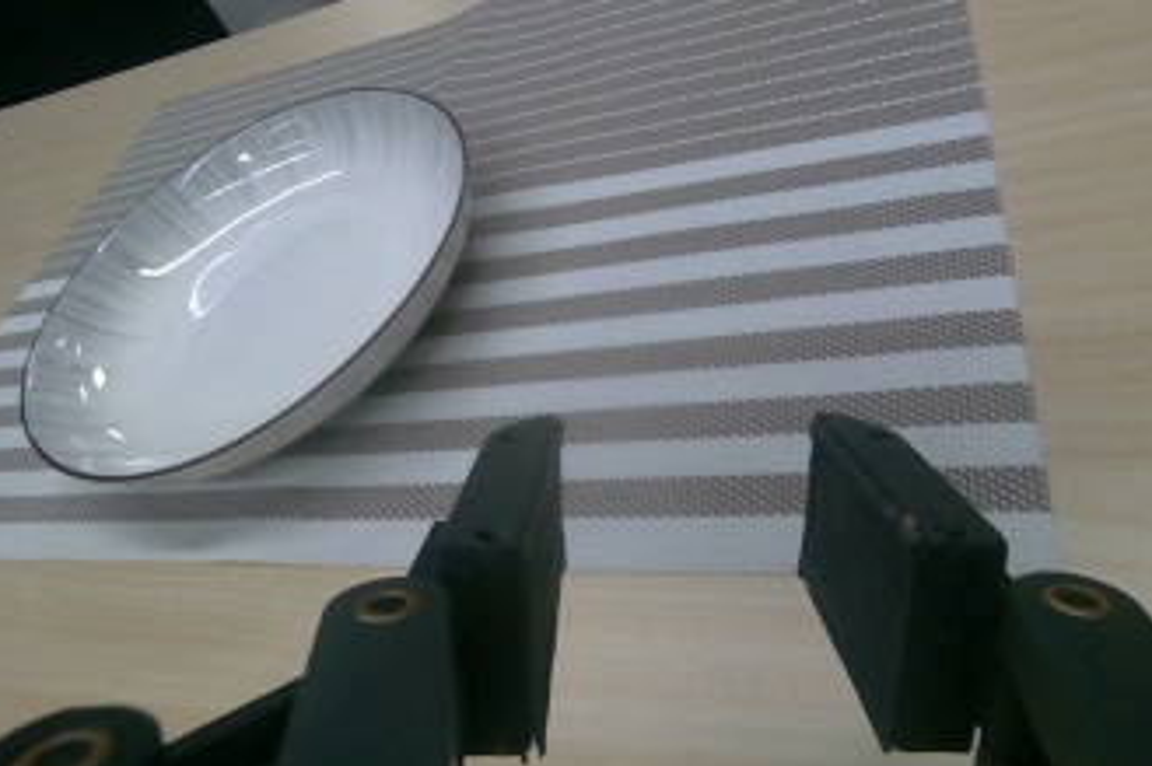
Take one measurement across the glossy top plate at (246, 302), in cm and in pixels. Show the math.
Actual span ~ 17.8 cm
Edge pixels: (36, 449), (461, 146)
Span in pixels = sqrt((461 - 36)**2 + (449 - 146)**2) = 522 px
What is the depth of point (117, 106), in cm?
49.5
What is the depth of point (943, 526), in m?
0.072
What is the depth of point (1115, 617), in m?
0.065
